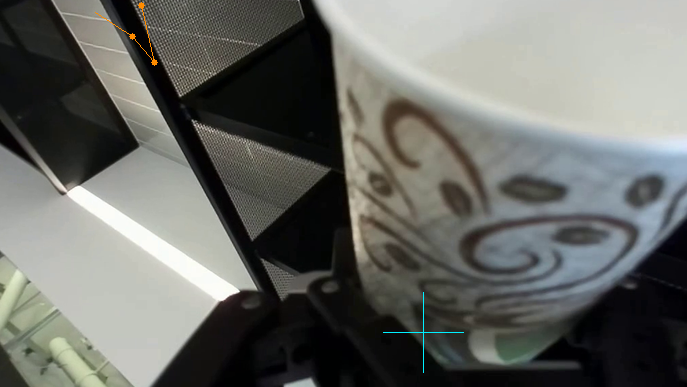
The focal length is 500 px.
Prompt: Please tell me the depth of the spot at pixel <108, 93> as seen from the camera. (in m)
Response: 1.84

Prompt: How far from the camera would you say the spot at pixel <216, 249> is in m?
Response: 1.41

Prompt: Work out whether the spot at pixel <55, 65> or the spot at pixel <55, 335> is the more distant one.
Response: spot at pixel <55, 335>

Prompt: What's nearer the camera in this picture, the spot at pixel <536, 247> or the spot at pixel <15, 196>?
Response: spot at pixel <536, 247>

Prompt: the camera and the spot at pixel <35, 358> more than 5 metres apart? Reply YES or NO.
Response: NO

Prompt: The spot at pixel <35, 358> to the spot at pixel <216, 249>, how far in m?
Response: 1.88

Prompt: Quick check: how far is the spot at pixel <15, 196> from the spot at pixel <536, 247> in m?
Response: 2.22

